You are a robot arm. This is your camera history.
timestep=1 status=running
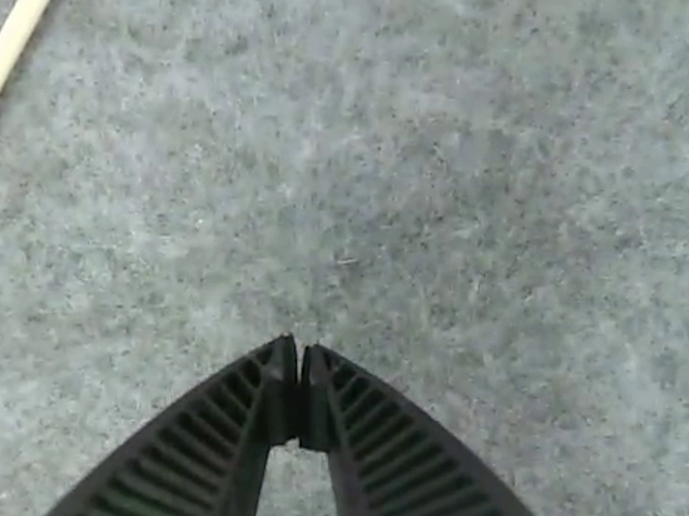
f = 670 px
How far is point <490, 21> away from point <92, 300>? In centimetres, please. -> Approximately 11.7 cm
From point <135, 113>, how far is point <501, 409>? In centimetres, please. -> Approximately 11.3 cm
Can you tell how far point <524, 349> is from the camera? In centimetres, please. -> Approximately 16.4 cm
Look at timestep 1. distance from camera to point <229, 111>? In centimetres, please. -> Approximately 16.2 cm
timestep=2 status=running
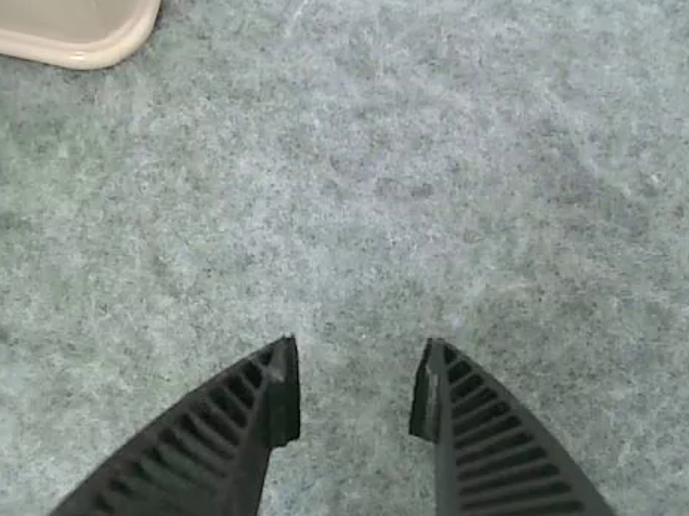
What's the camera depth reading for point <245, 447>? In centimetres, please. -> Approximately 10.0 cm
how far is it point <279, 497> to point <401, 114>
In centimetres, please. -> Approximately 10.6 cm
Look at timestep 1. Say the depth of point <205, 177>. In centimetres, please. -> Approximately 16.2 cm
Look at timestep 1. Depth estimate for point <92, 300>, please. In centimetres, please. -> Approximately 16.0 cm
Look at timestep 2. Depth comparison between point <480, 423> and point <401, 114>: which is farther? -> Point <401, 114>
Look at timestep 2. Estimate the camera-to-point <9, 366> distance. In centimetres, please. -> Approximately 16.2 cm
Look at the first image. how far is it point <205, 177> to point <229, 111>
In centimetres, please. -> Approximately 1.7 cm
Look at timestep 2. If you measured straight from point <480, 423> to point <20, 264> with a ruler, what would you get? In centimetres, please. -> Approximately 12.2 cm
